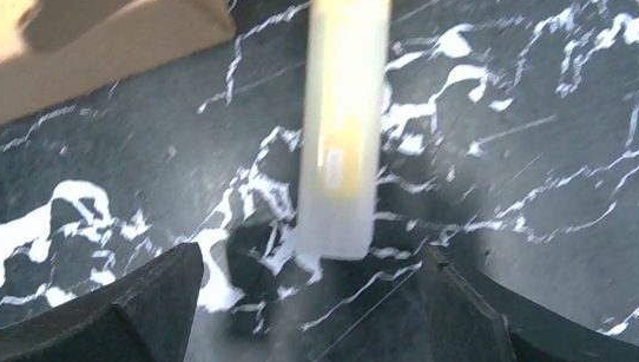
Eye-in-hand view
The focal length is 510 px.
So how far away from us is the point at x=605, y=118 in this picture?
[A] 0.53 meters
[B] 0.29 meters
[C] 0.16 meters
[C]
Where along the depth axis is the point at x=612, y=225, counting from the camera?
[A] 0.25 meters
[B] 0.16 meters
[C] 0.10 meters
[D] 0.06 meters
[B]
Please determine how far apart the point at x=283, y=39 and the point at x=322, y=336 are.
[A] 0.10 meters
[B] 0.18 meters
[A]
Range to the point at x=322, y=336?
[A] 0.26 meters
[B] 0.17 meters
[B]
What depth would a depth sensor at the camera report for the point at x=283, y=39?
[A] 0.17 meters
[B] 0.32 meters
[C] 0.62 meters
[A]
